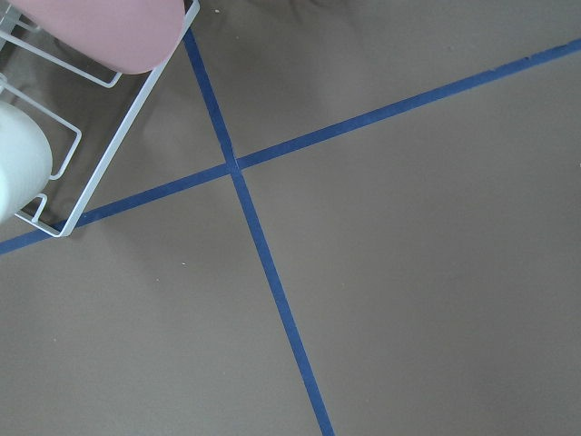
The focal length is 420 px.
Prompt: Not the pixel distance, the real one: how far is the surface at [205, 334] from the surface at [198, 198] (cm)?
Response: About 11.7 centimeters apart.

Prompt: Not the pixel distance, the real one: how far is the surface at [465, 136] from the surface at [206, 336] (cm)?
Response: About 27.9 centimeters apart.

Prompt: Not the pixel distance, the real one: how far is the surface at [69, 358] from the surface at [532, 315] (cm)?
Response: About 40.1 centimeters apart.

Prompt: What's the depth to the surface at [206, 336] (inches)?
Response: Roughly 14.3 inches from the viewpoint.

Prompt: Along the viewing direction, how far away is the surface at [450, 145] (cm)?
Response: It's roughly 36.0 centimeters from the lens.

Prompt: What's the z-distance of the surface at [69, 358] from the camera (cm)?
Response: Maybe 36.3 centimeters.

